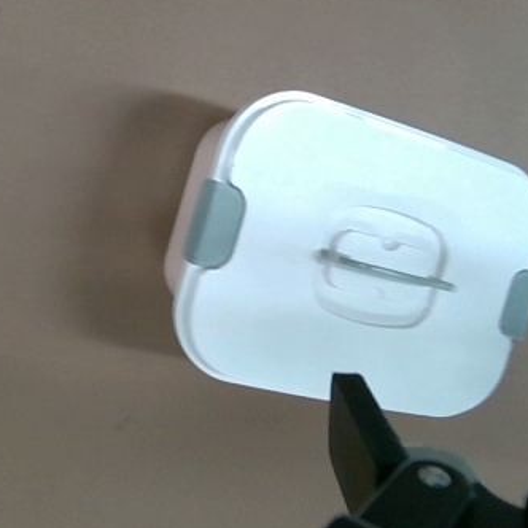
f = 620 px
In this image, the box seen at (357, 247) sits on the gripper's right.
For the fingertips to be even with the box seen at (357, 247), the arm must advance 0.339 m.
